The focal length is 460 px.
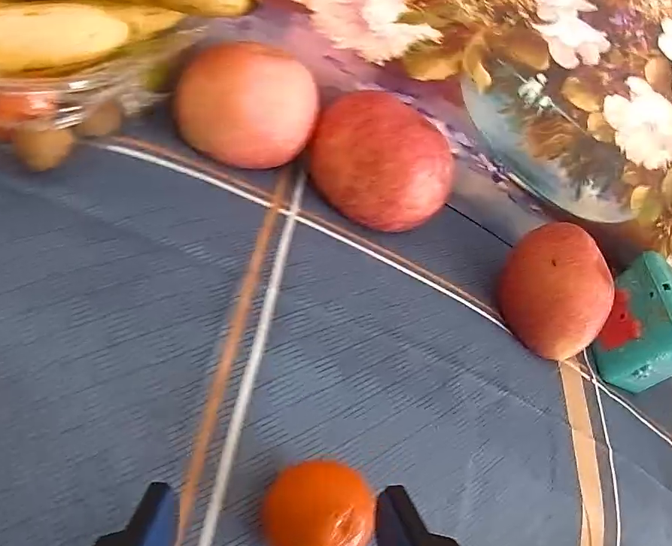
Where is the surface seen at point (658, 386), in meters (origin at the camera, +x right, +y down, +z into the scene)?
(0.312, 0.086, 0.354)

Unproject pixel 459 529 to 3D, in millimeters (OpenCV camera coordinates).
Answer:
(53, 100, 161)

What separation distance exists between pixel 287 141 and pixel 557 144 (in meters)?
0.178

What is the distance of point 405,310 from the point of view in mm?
217

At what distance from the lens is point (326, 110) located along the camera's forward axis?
0.738 feet

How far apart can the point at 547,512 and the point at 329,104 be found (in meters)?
0.228

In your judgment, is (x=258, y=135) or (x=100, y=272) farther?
(x=258, y=135)

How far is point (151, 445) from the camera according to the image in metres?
0.128

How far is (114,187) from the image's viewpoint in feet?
0.593

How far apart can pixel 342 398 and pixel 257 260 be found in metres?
0.067

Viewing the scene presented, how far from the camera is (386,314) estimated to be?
8.22 inches

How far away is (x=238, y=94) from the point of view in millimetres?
196

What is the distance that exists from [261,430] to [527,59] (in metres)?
0.252

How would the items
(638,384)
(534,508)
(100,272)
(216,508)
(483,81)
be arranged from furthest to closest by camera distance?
(638,384)
(483,81)
(534,508)
(100,272)
(216,508)

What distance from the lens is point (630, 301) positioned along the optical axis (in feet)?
0.934

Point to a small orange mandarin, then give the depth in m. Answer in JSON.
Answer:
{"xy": [319, 514], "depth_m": 0.117}

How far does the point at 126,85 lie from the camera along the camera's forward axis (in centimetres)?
16.3

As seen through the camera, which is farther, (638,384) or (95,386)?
(638,384)
